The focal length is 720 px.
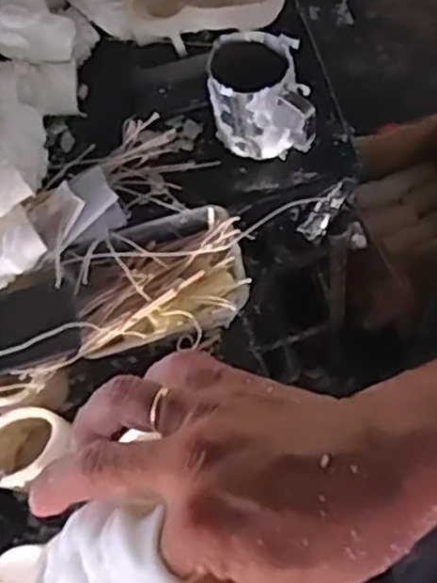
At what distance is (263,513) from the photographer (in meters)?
0.28

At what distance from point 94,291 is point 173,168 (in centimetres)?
15.3

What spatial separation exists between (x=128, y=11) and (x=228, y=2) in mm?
117

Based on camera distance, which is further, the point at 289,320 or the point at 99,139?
the point at 289,320

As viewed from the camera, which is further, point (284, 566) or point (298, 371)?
point (298, 371)

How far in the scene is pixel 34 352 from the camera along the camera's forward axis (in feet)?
2.15

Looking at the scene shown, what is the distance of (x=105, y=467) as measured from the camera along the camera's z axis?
30.8 cm

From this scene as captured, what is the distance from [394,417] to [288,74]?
459mm

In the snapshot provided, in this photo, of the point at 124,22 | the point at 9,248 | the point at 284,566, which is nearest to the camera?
the point at 284,566

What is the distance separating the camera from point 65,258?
69.3cm

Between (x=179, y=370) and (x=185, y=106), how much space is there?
0.49 meters

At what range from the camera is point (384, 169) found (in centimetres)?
137.5

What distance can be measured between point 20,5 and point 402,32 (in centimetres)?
113.3

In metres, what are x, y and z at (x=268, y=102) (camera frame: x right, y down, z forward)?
(0.047, -0.178, 0.671)

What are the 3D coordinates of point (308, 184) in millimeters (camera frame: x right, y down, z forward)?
(92, -108, 725)

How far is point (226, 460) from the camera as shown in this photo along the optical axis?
0.29 metres

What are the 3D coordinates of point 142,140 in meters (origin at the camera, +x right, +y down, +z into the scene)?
(-0.083, -0.164, 0.781)

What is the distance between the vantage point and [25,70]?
737 mm

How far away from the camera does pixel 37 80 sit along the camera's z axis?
0.78 metres

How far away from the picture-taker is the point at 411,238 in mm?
1391

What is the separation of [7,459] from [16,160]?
10.98 inches

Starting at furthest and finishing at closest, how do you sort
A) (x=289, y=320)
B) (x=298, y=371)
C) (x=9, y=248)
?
(x=298, y=371) > (x=289, y=320) > (x=9, y=248)
